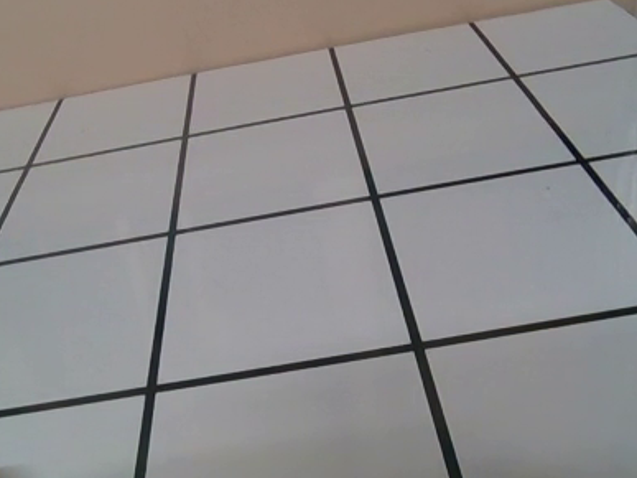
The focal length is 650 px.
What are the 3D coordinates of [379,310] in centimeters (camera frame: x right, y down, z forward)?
(2.4, 2.8, 25.4)

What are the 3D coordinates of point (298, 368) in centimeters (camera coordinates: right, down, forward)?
(-0.7, 4.8, 23.6)

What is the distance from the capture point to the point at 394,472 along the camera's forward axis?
0.196 meters

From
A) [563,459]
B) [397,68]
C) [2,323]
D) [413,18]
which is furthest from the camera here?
[413,18]

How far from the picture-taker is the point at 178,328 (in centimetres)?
26.2

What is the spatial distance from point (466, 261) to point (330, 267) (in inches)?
2.24

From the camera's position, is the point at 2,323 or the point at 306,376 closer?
the point at 306,376

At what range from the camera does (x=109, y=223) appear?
334 mm

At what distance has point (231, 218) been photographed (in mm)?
320

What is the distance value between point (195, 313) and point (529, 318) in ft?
0.432

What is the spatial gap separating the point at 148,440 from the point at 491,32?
0.363 meters

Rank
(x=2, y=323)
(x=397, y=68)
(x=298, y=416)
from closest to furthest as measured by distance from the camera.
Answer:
(x=298, y=416), (x=2, y=323), (x=397, y=68)

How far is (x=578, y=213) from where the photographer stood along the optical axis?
0.285 m

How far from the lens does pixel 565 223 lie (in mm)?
282

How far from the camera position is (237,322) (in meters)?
0.260

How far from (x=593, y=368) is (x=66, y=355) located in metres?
0.199

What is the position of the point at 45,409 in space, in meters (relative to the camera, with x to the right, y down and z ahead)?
(-0.103, 0.064, 0.236)

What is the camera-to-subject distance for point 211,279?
284 millimetres

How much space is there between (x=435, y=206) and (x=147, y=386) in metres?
0.152

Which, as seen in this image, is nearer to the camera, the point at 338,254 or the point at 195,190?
the point at 338,254

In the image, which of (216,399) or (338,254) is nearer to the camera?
(216,399)

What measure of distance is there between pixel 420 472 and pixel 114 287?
16.3 centimetres

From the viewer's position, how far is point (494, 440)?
0.200 m
